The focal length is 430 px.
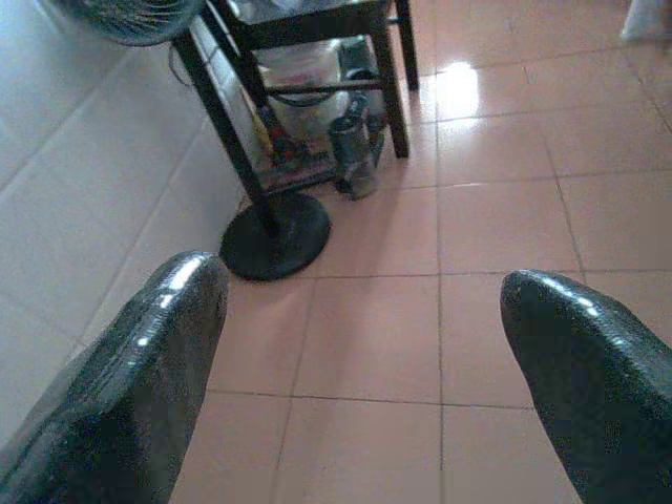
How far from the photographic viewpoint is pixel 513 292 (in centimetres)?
9.9

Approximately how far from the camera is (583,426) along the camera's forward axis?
0.074 m

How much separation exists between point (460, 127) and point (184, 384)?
1.329 m

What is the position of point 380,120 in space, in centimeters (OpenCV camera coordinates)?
(12.5, -39.0, 126.8)

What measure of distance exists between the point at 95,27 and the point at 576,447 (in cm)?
77.0

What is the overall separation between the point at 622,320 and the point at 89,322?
842 millimetres

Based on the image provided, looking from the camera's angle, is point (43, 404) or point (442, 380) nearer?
point (43, 404)

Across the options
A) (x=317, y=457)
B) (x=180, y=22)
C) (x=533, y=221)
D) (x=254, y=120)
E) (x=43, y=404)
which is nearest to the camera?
(x=43, y=404)

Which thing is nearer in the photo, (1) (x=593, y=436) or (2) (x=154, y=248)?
(1) (x=593, y=436)

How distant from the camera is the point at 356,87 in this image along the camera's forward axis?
1108 mm

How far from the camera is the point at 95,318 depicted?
0.761 metres

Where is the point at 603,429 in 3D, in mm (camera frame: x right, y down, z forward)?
(42, 28, 68)

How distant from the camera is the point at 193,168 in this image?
1046mm

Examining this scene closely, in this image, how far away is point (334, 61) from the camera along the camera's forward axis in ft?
4.152

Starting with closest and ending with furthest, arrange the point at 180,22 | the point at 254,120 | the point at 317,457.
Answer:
the point at 180,22 → the point at 317,457 → the point at 254,120

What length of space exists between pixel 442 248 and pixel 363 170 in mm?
291

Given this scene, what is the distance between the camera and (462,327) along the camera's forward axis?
35.00 inches

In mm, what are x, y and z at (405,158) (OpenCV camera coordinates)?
(196, -273, 1247)

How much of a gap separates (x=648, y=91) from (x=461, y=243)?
74.7cm

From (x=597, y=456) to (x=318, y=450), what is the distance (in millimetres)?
824

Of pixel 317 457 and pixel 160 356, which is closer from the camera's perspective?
pixel 160 356

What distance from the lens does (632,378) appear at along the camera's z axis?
0.061m

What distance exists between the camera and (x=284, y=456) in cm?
82.3
